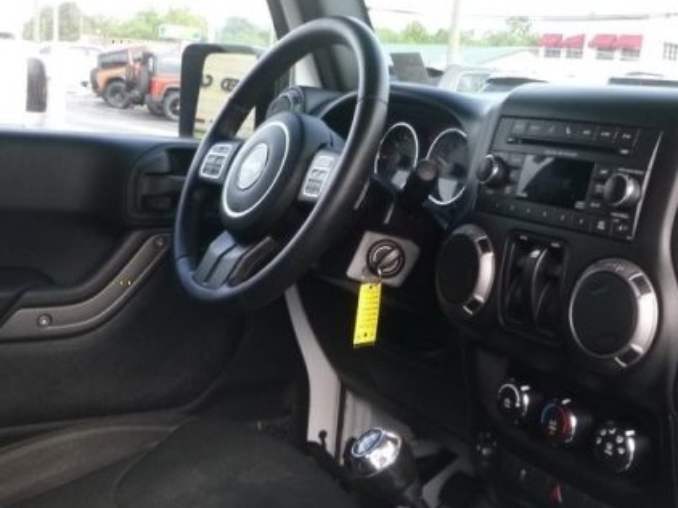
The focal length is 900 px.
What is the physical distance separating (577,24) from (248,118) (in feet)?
2.78

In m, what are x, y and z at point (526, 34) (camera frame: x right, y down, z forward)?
(0.45, -0.52, 2.10)

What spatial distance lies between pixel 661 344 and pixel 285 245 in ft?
2.33

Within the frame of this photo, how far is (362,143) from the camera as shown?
58.7 inches

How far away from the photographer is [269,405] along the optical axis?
241cm

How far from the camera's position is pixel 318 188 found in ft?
5.25

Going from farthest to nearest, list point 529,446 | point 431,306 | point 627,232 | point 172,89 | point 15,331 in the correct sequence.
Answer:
1. point 172,89
2. point 15,331
3. point 431,306
4. point 529,446
5. point 627,232

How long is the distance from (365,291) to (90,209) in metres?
0.95

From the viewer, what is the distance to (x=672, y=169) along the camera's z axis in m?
1.17

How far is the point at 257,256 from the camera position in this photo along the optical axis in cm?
166

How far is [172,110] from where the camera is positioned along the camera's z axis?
264 cm

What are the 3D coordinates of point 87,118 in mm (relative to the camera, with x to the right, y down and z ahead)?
(-669, -367, 2493)

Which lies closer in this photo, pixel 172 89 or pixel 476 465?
pixel 476 465

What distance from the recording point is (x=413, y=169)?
1654 mm

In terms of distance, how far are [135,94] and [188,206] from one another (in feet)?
2.65

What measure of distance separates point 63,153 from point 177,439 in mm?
800

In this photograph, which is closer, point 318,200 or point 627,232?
point 627,232

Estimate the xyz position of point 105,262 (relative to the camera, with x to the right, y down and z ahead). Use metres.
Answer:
(-0.57, 0.02, 2.30)

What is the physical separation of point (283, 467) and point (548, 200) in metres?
0.77

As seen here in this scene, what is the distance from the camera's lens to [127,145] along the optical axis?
93.5 inches

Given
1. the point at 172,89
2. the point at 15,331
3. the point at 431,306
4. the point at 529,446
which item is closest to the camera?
the point at 529,446

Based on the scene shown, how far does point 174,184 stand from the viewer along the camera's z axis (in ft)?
7.69

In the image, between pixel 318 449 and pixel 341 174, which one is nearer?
pixel 341 174
